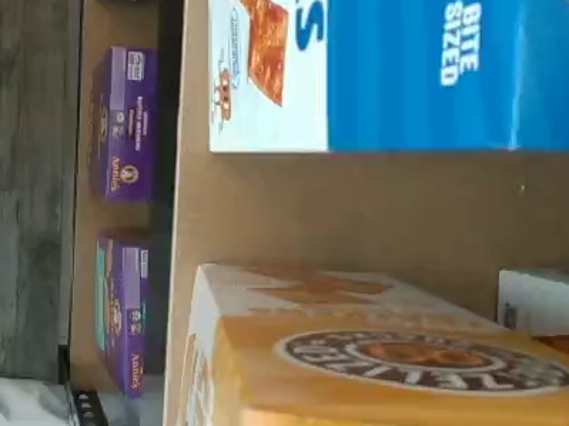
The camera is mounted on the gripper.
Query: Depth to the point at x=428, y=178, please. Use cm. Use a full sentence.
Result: The camera depth at the point at x=428, y=178 is 35.4 cm.
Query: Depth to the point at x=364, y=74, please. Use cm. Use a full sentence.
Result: The camera depth at the point at x=364, y=74 is 17.9 cm.
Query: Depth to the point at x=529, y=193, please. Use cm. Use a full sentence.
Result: The camera depth at the point at x=529, y=193 is 36.7 cm.
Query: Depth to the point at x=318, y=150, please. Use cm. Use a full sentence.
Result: The camera depth at the point at x=318, y=150 is 20.6 cm.
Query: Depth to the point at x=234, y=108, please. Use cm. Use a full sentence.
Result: The camera depth at the point at x=234, y=108 is 28.6 cm.
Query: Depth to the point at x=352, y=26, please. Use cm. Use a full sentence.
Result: The camera depth at the point at x=352, y=26 is 18.5 cm.
